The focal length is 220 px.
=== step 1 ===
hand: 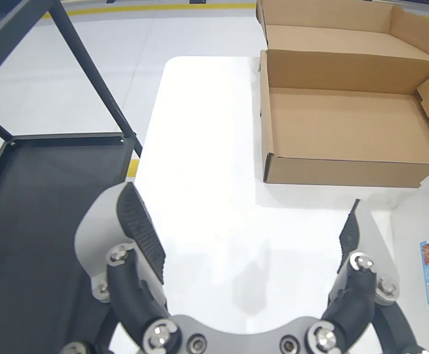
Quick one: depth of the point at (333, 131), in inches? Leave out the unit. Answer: 13.9
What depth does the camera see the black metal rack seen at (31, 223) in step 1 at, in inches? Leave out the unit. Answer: 19.6
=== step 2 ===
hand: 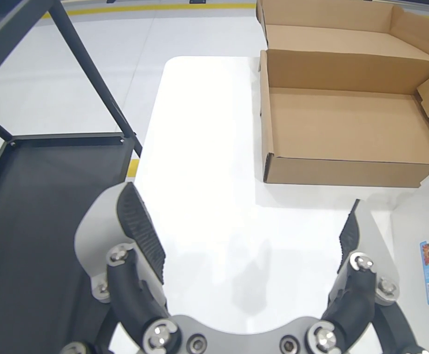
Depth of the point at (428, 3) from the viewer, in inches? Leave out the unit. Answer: 64.8
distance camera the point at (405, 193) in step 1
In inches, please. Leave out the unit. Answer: 11.2
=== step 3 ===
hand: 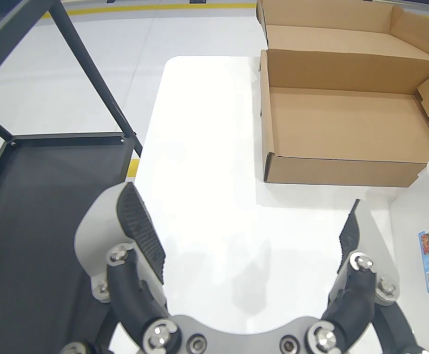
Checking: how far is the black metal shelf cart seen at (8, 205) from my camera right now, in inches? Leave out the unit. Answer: 20.8
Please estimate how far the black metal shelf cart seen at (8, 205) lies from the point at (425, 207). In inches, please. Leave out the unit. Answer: 30.6
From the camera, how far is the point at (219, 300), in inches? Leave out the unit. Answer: 9.5
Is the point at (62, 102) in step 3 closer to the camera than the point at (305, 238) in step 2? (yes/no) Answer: No
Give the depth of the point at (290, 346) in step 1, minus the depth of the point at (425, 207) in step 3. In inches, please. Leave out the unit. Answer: -5.9
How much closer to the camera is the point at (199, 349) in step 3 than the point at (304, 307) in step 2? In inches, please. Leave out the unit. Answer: 6.7
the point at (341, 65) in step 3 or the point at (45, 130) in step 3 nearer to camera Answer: point at (341, 65) in step 3
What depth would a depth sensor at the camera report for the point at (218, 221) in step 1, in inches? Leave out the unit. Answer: 11.3
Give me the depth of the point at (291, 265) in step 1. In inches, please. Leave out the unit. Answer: 9.9
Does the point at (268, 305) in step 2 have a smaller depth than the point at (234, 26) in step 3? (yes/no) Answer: Yes
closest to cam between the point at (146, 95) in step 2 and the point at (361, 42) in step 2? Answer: point at (361, 42) in step 2
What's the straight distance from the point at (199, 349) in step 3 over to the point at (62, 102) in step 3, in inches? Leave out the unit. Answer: 60.7
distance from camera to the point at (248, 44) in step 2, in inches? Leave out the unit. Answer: 57.0
